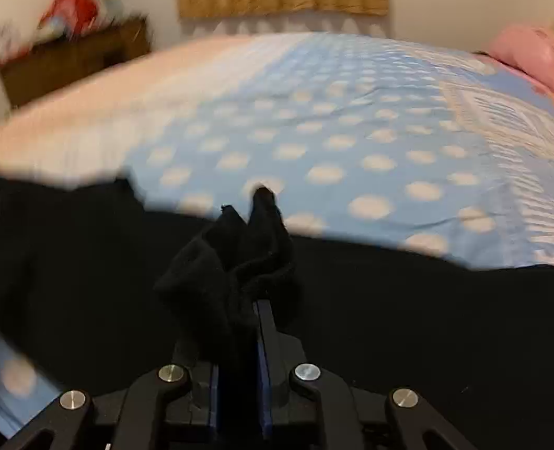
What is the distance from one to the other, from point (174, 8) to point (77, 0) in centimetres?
77.9

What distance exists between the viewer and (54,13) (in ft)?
4.98

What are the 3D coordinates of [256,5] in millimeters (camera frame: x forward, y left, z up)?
(1819, 87, 1494)

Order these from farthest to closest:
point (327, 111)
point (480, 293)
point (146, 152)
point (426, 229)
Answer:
point (327, 111) > point (146, 152) > point (426, 229) > point (480, 293)

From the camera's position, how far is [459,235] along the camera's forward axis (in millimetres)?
198

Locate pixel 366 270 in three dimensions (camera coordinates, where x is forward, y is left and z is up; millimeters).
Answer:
(171, -49, -25)

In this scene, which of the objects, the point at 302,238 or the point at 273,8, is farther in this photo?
the point at 273,8

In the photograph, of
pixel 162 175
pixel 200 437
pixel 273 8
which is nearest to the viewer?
pixel 200 437

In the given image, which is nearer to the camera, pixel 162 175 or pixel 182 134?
pixel 162 175

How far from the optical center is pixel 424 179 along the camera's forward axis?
255mm

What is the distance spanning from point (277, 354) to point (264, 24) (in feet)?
7.79

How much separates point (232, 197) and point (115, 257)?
10.3 cm

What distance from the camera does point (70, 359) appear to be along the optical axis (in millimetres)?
122

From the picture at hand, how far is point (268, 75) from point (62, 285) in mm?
512

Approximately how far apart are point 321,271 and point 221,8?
7.633 ft

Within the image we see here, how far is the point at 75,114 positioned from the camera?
17.58 inches

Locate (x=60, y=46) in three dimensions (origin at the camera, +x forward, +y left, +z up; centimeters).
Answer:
(138.1, 125.2, 109.9)

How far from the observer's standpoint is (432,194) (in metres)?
0.24

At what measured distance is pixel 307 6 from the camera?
5.704 ft

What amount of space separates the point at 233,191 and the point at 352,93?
0.989 ft

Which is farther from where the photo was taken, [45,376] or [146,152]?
[146,152]

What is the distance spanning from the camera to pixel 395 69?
59.3 cm

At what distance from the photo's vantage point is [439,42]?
1.70 meters
